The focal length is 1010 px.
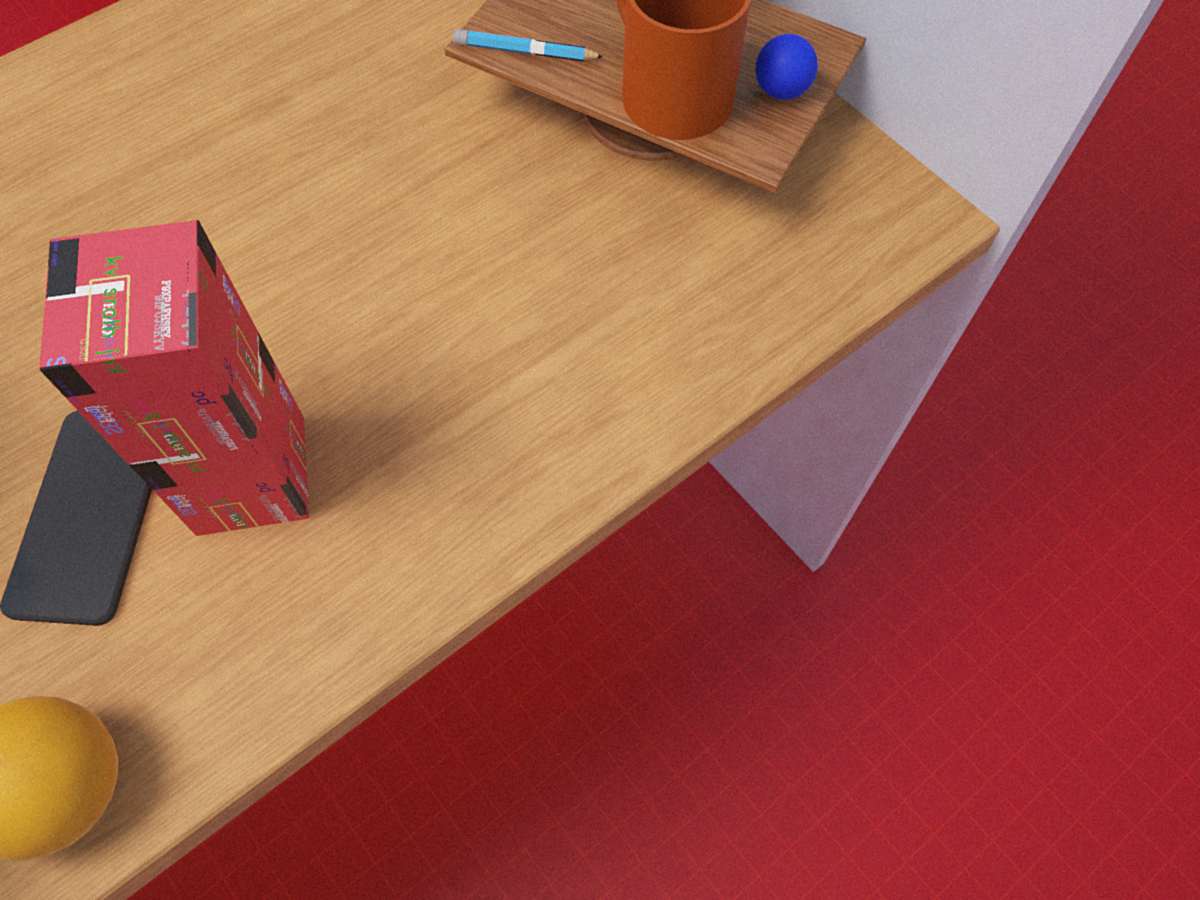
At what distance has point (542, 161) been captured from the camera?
77.2 centimetres

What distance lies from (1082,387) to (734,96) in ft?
3.504

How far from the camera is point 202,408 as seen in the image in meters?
0.503

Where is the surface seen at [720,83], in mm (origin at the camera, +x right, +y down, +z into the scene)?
(79, -242, 663)

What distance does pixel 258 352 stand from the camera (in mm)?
570

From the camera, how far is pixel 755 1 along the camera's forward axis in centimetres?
76.1

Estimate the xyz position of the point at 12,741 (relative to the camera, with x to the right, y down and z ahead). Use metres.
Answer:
(-0.293, 0.146, 0.503)

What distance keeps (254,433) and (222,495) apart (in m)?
0.076

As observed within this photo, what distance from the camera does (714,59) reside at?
640mm

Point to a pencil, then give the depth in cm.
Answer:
(523,45), 72.6 cm

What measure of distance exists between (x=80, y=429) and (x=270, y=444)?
17.9cm

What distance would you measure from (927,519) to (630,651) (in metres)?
0.469

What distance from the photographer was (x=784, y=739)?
4.265ft

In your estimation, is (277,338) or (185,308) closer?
(185,308)

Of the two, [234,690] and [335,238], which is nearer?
[234,690]

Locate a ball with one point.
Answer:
(786,66)

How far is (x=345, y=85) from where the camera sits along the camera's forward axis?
0.805 m

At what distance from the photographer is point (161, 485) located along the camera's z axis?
0.565 m

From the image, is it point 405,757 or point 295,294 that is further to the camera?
point 405,757
